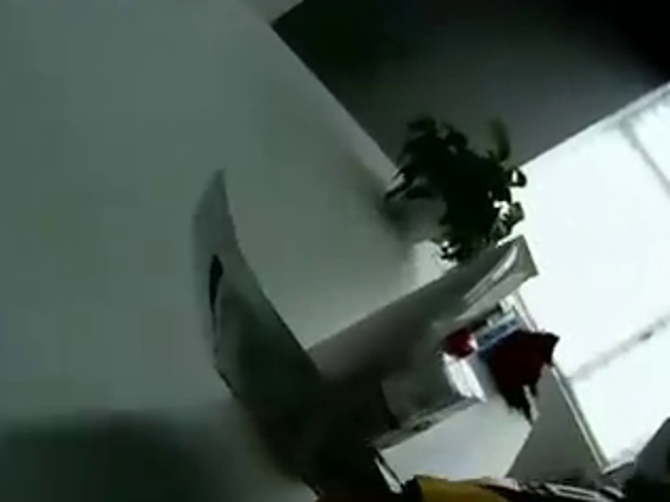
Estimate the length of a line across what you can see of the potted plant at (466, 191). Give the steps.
True size ≈ 27.9 cm
Endpoints: (396, 185), (512, 195)
Size in the image = √((512 - 396)² + (195 - 185)²) = 116 px
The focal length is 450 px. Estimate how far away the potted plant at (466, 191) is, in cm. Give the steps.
Distance = focal length · true size / size in the image = 450 · 27.9 / 116 = 108.2 cm
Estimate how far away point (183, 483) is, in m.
0.18
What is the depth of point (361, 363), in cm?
24.0
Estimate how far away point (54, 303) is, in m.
0.17
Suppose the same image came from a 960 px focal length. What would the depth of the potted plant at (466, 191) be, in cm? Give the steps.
Distance = focal length · true size / size in the image = 960 · 27.9 / 116 = 230.9 cm
